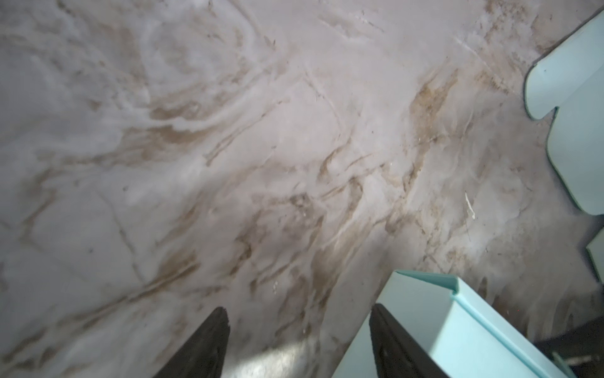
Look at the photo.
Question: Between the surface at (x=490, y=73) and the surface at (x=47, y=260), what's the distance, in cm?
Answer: 29.2 cm

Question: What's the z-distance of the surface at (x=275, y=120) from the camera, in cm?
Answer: 12.0 cm

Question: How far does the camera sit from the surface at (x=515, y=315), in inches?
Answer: 6.0 in

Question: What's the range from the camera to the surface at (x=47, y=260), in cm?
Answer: 9.1 cm

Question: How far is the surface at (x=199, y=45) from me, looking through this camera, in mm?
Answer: 113 mm

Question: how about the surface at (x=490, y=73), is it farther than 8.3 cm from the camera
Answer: yes

